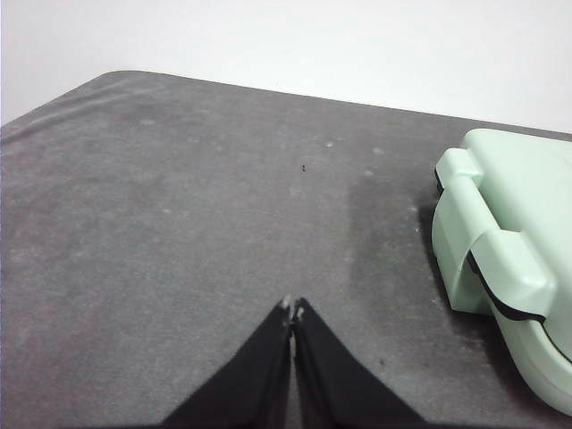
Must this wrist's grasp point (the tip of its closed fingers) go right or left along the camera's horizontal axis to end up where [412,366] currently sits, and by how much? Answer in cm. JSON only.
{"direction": "right", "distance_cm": 7.3}

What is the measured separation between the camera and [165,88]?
2.129 feet

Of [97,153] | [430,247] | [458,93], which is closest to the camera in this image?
[430,247]

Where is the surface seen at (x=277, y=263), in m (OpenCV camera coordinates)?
(-0.012, 0.038, 0.319)

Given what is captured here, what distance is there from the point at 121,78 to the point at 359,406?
28.13 inches

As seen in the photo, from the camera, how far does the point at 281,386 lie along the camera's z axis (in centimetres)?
9.5

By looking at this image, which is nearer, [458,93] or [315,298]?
[315,298]

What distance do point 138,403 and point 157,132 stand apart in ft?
1.174

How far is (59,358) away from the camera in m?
0.230

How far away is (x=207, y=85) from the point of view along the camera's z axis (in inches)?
26.96

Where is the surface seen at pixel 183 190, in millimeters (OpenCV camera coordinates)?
(-106, -23, 394)

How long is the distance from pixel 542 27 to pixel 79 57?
74.3 centimetres

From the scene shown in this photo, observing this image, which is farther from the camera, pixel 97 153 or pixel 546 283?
pixel 97 153

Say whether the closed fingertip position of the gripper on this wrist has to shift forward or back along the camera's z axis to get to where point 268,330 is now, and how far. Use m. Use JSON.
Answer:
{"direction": "back", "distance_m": 0.025}

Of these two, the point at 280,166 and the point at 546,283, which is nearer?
the point at 546,283

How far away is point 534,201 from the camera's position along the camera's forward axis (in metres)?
0.265

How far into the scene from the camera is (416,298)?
30.2 centimetres

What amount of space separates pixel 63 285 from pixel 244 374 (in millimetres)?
245

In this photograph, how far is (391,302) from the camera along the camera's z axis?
29.6 centimetres

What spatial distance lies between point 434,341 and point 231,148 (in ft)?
1.039

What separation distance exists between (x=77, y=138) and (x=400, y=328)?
1.326 feet

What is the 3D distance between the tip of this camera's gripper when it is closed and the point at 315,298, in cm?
17.1

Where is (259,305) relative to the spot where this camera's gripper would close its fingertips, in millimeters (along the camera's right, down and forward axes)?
(-24, 33, 158)

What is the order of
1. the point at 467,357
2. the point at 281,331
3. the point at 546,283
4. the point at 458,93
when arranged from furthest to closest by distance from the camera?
the point at 458,93
the point at 467,357
the point at 546,283
the point at 281,331

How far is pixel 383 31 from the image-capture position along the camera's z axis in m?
0.635

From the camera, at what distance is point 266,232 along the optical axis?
0.351 metres

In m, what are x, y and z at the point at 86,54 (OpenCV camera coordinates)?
(-0.349, -0.273, 0.690)
